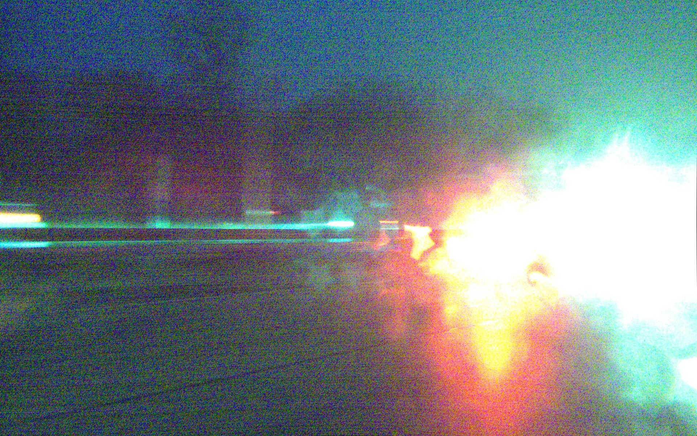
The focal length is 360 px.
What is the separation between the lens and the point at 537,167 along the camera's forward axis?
40061 mm

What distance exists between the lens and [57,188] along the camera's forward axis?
21.2 metres

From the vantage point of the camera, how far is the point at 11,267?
21.4 ft

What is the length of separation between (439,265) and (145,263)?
632 cm

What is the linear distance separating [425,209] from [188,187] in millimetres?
21779

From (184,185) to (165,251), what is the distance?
22.1 metres

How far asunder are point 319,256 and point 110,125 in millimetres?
25618

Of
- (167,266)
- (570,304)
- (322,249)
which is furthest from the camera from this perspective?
(322,249)

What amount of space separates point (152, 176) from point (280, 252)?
18.3m

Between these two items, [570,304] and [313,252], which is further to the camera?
[313,252]

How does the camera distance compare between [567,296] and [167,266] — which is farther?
[167,266]

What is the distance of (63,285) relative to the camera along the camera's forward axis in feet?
21.9

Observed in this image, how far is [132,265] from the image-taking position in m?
7.54

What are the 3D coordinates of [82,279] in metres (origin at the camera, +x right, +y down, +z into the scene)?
(-5.17, 1.08, 6.87)

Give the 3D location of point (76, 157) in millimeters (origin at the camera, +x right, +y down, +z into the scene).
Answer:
(-17319, -3813, 22523)

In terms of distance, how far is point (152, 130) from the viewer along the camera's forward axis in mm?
33418

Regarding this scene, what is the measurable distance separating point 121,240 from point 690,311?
35.1ft

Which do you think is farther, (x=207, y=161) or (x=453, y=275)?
(x=207, y=161)

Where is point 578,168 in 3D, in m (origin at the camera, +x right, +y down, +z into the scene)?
(23.92, -5.25, 37.67)

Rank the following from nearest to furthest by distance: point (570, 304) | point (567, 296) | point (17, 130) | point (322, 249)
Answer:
1. point (570, 304)
2. point (567, 296)
3. point (322, 249)
4. point (17, 130)

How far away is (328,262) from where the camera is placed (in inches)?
379

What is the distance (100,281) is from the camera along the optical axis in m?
6.99

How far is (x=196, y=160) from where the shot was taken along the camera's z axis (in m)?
30.0
